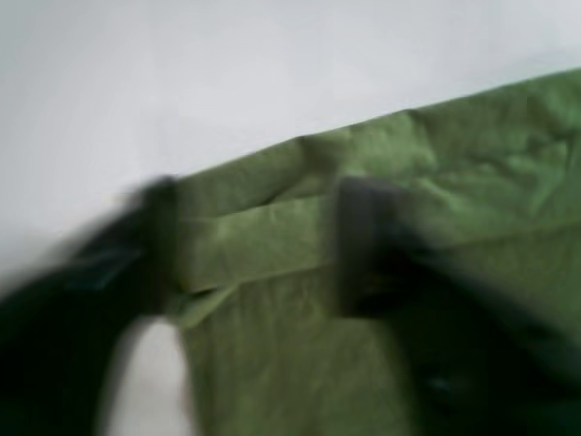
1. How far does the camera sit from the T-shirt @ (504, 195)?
~187 millimetres.
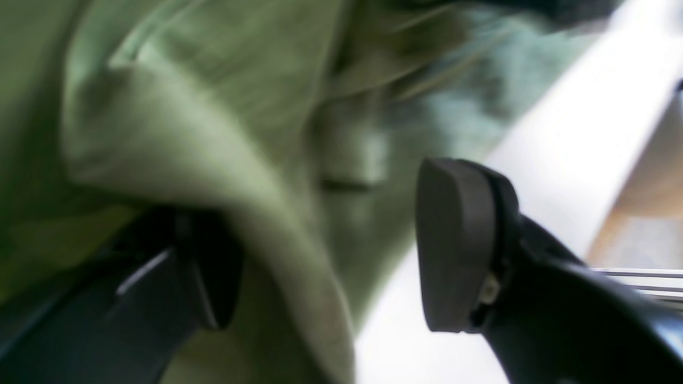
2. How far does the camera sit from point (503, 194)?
~83 millimetres.
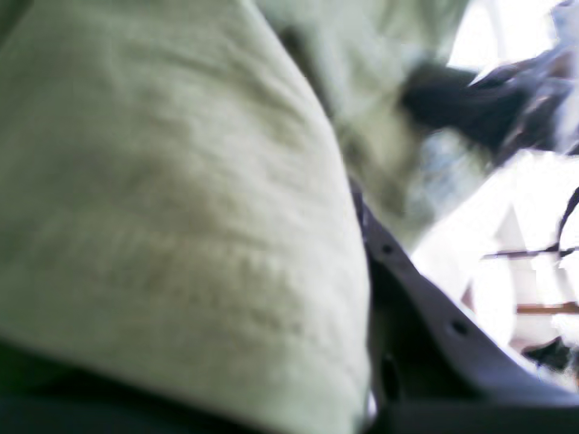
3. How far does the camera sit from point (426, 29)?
~277 millimetres.
